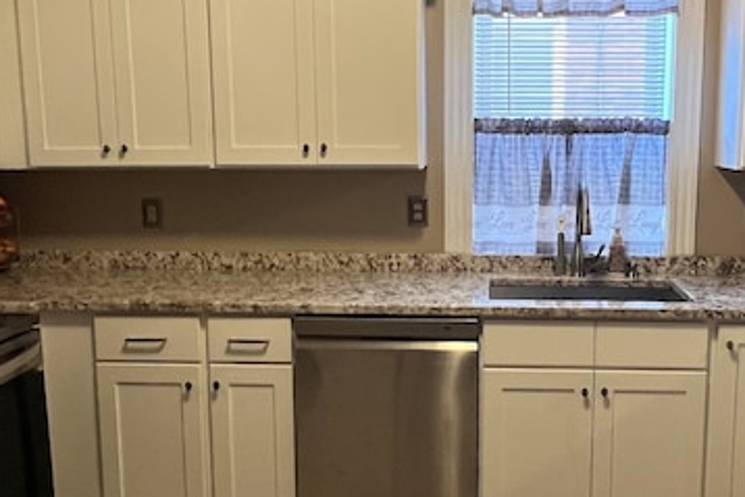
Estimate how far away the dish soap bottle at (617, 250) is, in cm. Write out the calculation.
Opposite edges: (619, 227), (616, 273)
True size ≈ 18.6 cm
Size in pixels = √((619 − 616)² + (273 − 227)²) = 46 px
Focal length ≈ 770 px
Depth = focal length × true size / size in pixels = 770 × 18.6 / 46 = 311.3 cm
